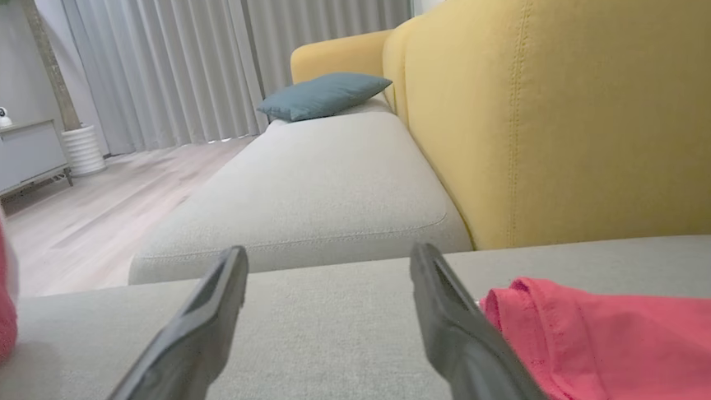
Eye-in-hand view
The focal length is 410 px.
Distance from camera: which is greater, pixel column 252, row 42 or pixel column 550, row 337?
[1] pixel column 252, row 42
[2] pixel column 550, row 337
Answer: [1] pixel column 252, row 42
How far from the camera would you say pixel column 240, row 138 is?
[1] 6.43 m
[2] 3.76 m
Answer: [2] 3.76 m
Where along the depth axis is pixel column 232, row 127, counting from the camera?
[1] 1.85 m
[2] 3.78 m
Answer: [2] 3.78 m
